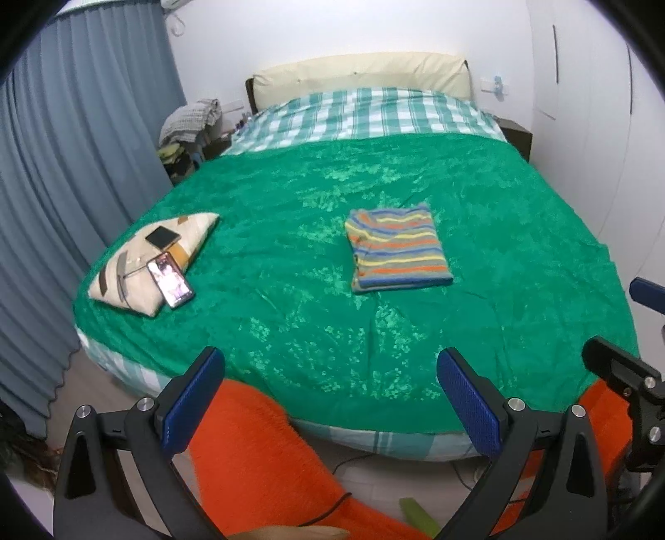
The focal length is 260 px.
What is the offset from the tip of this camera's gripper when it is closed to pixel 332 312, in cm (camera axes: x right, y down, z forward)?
(1.0, 3.2, 32.5)

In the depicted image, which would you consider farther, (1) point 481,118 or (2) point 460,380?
(1) point 481,118

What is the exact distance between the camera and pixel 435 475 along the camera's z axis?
0.529 meters

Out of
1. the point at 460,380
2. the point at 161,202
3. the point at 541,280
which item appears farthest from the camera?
the point at 161,202

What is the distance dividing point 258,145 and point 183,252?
3.655 ft

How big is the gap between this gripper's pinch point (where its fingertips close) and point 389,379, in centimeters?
27.4

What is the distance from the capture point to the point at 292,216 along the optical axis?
69.4cm

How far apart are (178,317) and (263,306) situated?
213 millimetres

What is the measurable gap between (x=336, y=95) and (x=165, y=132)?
5.093 ft

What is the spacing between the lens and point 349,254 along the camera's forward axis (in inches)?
21.70

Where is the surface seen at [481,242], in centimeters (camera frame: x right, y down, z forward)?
(35.0, -7.3, 50.1)

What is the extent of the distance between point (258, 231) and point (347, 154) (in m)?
0.588

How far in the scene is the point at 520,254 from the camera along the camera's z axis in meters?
0.454

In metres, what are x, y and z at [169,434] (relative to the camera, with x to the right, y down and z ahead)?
(-0.050, 0.051, 0.058)

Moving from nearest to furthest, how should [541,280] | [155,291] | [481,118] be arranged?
1. [541,280]
2. [155,291]
3. [481,118]

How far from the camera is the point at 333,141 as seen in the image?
1.192m

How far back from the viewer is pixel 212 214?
733 millimetres

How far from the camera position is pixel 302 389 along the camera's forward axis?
1.239 feet

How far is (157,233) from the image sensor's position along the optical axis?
675 mm

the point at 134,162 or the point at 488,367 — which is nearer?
the point at 488,367

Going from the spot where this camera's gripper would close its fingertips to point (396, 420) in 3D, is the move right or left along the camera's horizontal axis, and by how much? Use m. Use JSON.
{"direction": "right", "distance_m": 0.107}

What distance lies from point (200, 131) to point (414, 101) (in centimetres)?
178.5

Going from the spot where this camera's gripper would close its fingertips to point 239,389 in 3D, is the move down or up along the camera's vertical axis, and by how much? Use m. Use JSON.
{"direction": "down", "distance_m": 0.132}

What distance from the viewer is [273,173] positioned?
964 mm

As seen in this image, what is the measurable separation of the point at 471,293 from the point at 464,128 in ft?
4.062

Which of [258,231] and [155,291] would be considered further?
[258,231]

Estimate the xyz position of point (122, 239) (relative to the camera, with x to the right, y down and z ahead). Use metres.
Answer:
(-0.851, -0.150, 0.807)
